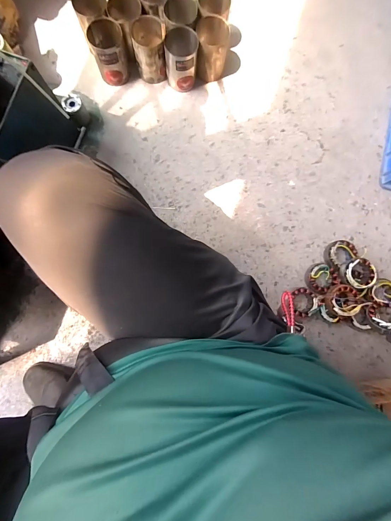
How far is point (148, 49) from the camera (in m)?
0.718
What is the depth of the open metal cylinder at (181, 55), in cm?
76.7
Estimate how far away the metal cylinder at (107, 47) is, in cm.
75.8
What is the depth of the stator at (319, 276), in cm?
77.9
